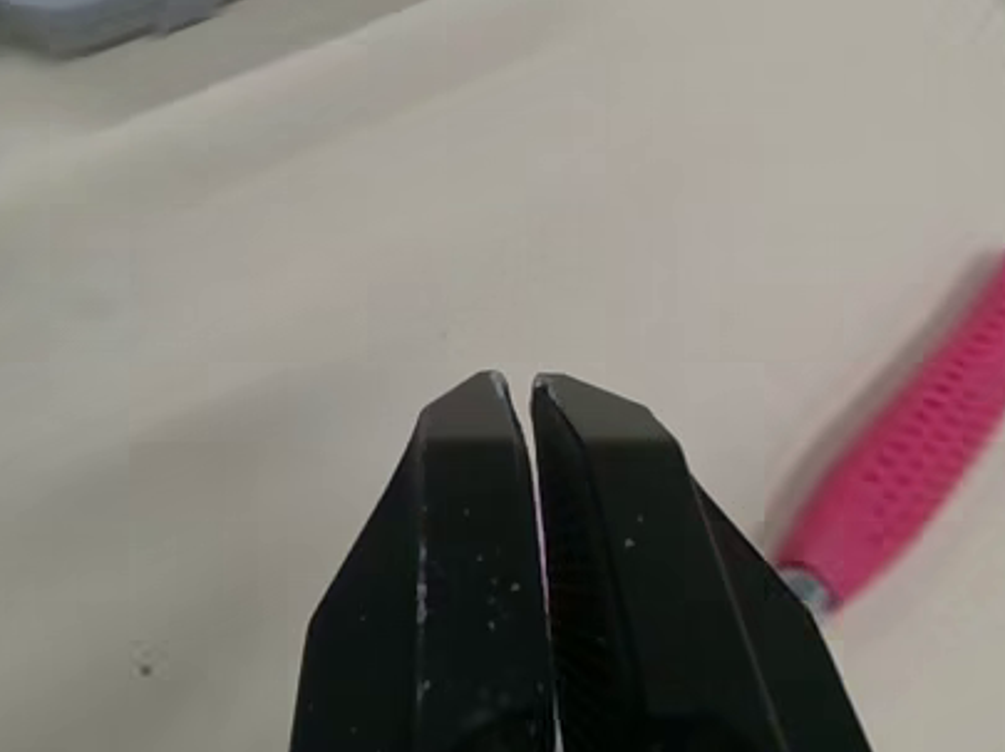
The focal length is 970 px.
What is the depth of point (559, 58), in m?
0.198
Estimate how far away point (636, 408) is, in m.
0.082
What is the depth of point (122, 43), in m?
0.171
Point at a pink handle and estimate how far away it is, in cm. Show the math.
Location: (902, 470)
Edges: (898, 395), (974, 458)
Apparent size = √((974 − 898)² + (458 − 395)²) = 99 px
True size ≈ 2.0 cm
Distance from the camera = focal length × true size ÷ apparent size = 970 × 2.0 ÷ 99 = 19.6 cm
